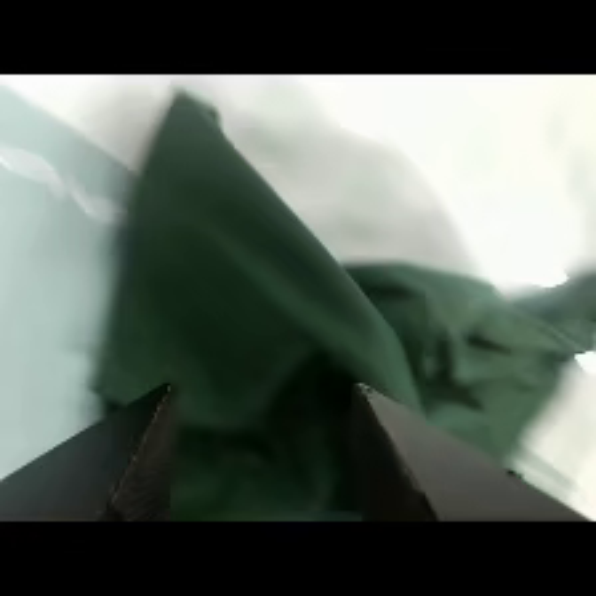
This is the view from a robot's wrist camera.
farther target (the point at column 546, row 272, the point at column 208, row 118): The point at column 546, row 272.
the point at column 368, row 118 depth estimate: 32.8 centimetres.
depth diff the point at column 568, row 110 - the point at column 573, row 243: -8.8 centimetres.
